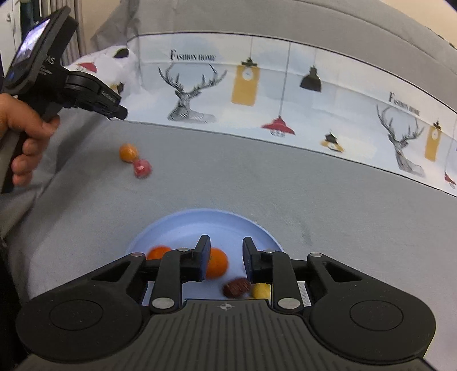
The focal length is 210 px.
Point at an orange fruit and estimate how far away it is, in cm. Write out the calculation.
Position in the image: (218, 264)
Edge pixels: (215, 278), (220, 249)
Size in pixels = √((220 - 215)² + (278 - 249)²) = 29 px
True size ≈ 3.3 cm
Distance = focal length · true size / size in pixels = 210 · 3.3 / 29 = 23.9 cm
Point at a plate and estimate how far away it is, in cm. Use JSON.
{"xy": [180, 229], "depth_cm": 27.8}
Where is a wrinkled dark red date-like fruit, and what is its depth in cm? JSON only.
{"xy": [234, 289], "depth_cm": 21.7}
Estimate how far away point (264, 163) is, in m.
0.400
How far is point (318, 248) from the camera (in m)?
0.276
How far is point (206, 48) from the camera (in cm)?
47.8
